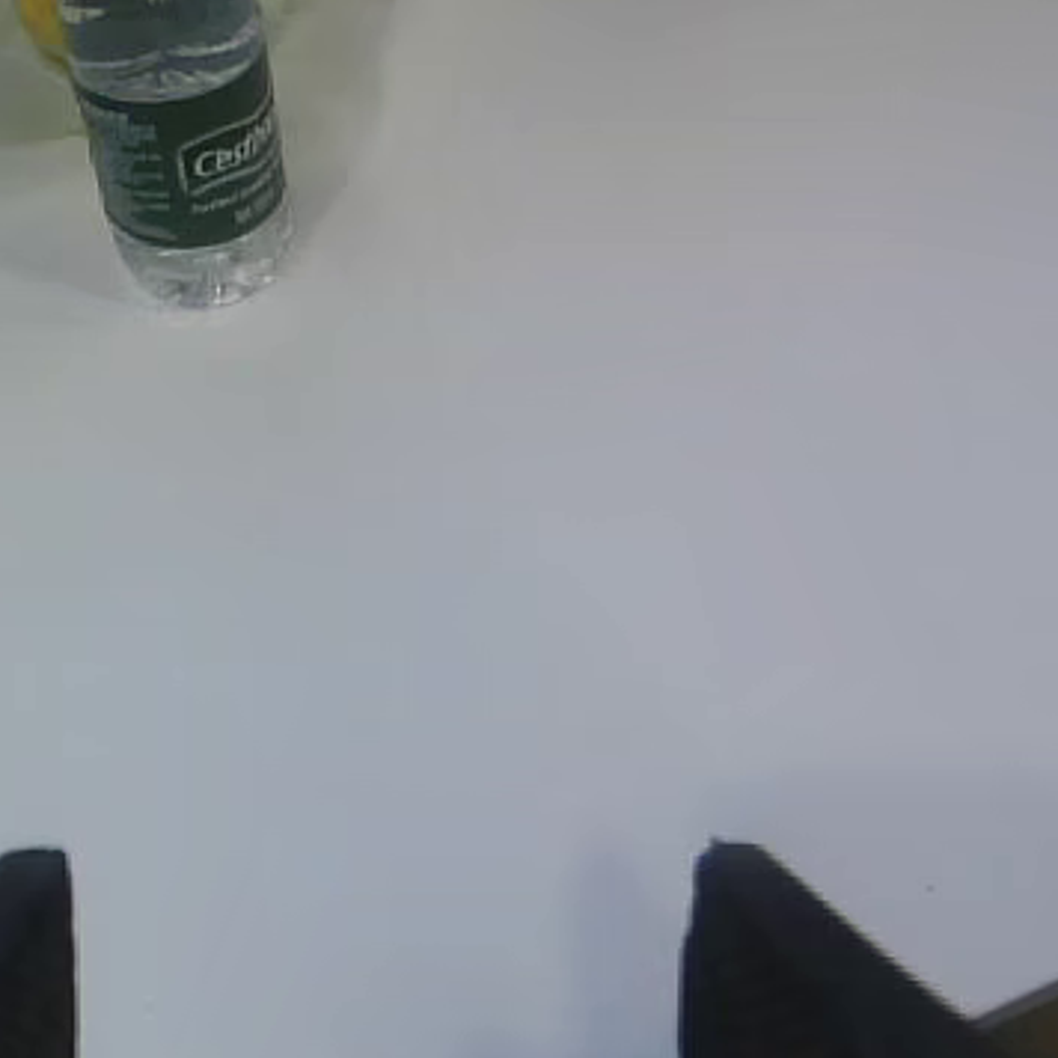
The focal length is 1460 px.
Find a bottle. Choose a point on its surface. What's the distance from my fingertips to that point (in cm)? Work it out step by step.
Where the fingertips would meet: at (381, 998), depth ≈ 12.0 cm
Bottle: at (164, 43), depth ≈ 41.7 cm
Forward = object depth − fingertip depth = 41.7 − 12.0 = 29.7 cm
Right of the fingertips ≈ -5.5 cm
Down from the fingertips ≈ -18.4 cm
Straight-line distance = √(forward² + right² + down²) = √(29.7² + (-5.5)² + (-18.4)²) = 35.4 cm
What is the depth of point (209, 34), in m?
0.419
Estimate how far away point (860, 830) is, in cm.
36.4
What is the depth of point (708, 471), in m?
0.436
